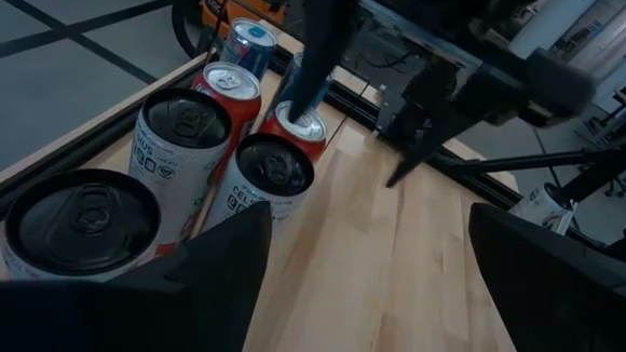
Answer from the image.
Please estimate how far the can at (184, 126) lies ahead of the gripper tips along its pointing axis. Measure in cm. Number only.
11.4
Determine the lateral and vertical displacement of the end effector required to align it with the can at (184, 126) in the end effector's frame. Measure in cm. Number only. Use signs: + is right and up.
-11.2, 0.2
